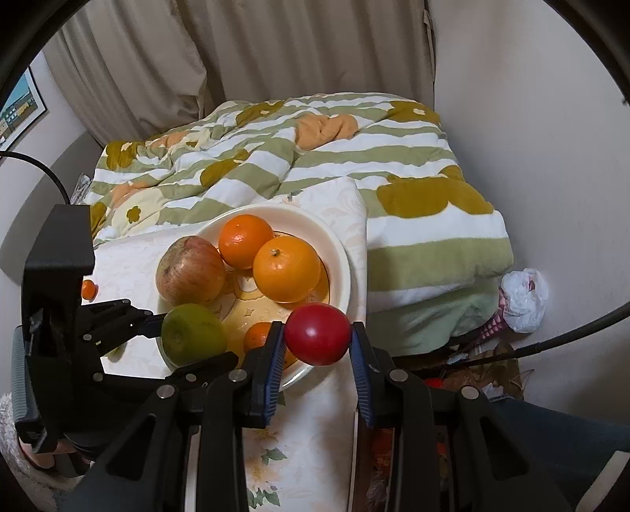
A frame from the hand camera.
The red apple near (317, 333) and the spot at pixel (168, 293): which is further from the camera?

The spot at pixel (168, 293) is farther.

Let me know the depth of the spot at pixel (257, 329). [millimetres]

The depth is 180 millimetres.

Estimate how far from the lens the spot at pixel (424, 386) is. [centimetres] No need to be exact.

The spot at pixel (424, 386) sits about 7 centimetres away.

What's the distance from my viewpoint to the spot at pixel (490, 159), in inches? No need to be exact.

22 inches from the camera.

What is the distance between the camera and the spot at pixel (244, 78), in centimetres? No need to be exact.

About 95 centimetres.

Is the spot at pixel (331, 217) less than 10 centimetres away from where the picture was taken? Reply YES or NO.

NO

